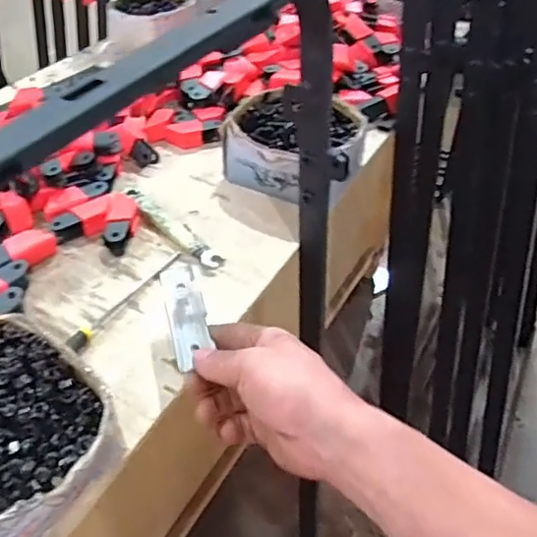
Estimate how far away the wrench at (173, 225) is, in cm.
68.9
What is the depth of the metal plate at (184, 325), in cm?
52.0
